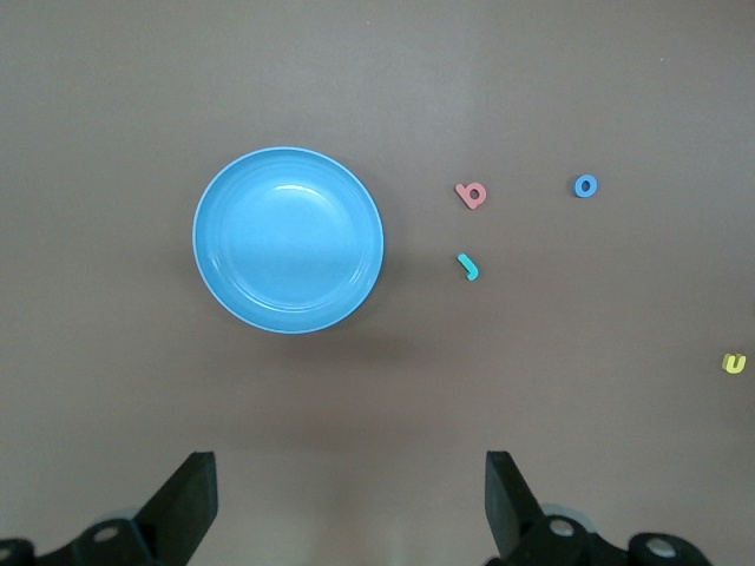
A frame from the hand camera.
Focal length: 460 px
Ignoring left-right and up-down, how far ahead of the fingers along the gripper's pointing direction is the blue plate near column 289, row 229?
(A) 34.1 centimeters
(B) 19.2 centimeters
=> A
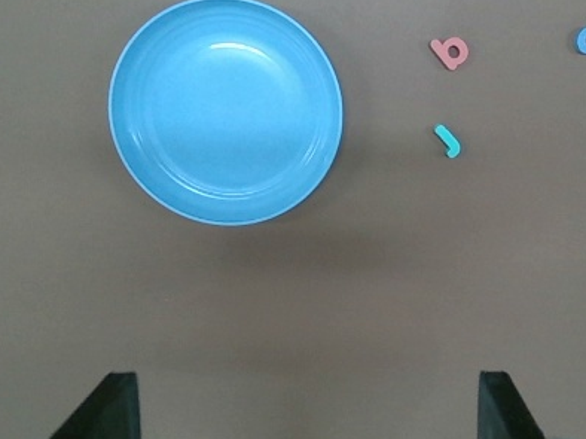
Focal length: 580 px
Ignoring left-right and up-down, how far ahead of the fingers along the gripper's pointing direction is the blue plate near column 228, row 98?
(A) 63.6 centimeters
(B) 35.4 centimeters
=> B
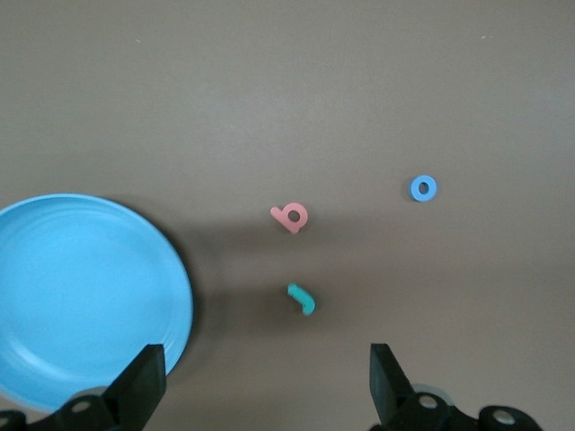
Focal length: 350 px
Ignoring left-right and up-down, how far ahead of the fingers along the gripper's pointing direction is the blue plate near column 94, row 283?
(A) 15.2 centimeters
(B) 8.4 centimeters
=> A
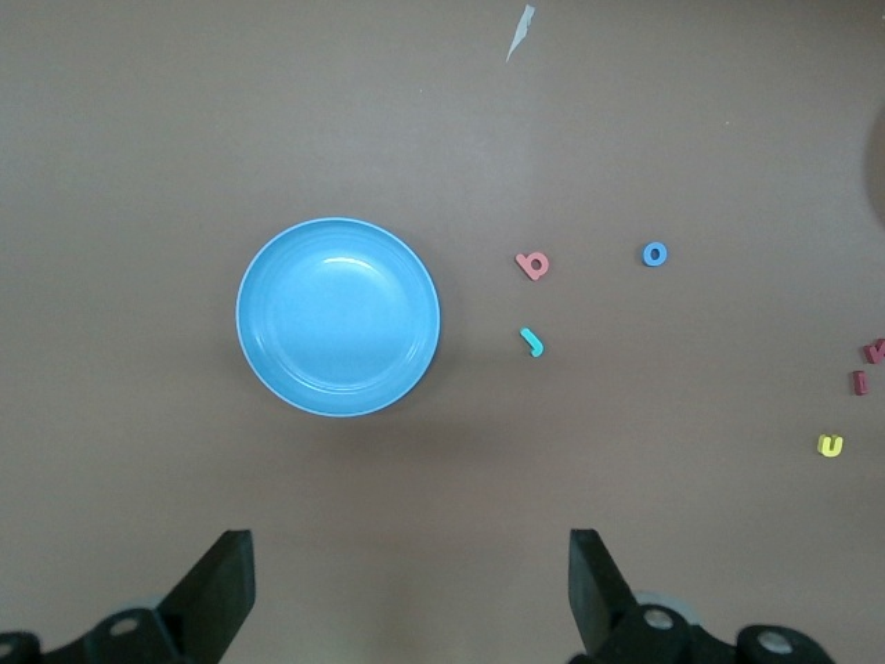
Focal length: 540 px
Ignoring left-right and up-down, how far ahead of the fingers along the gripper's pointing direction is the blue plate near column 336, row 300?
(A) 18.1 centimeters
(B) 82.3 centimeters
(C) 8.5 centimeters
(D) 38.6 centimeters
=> D
